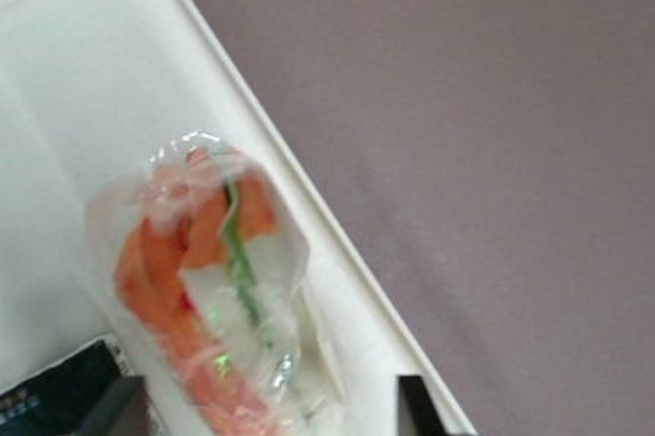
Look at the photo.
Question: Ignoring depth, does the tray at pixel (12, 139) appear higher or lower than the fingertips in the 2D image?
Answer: Higher

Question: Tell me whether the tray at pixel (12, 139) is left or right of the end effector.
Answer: Left

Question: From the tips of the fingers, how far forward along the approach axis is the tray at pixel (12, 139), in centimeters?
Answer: 10.5 cm

